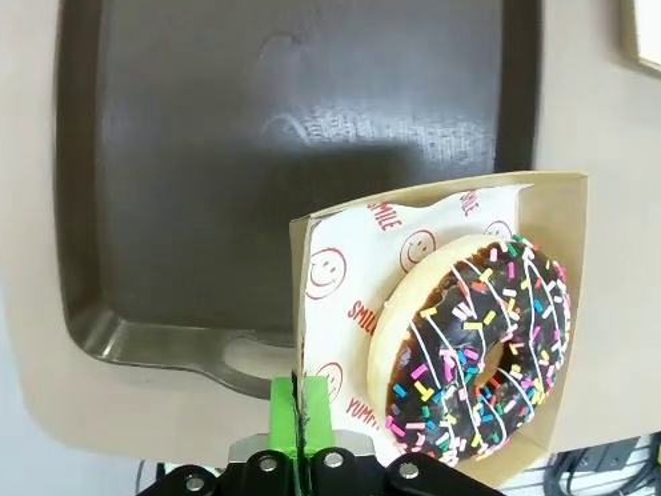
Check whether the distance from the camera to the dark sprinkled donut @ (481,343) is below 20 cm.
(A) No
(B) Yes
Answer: B
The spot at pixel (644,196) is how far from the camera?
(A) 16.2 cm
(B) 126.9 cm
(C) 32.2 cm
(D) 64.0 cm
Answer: C
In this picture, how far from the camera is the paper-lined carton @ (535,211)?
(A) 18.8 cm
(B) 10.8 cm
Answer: A
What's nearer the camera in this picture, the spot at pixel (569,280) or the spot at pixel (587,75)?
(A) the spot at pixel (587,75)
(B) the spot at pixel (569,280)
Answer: B
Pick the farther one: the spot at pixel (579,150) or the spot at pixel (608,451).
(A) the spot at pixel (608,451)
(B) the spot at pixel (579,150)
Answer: A
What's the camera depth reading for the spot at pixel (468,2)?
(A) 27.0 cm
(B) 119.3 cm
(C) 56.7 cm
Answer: A
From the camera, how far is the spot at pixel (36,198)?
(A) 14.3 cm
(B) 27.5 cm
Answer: B
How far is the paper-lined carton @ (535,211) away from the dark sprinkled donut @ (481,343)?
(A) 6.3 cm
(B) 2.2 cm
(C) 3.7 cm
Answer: A
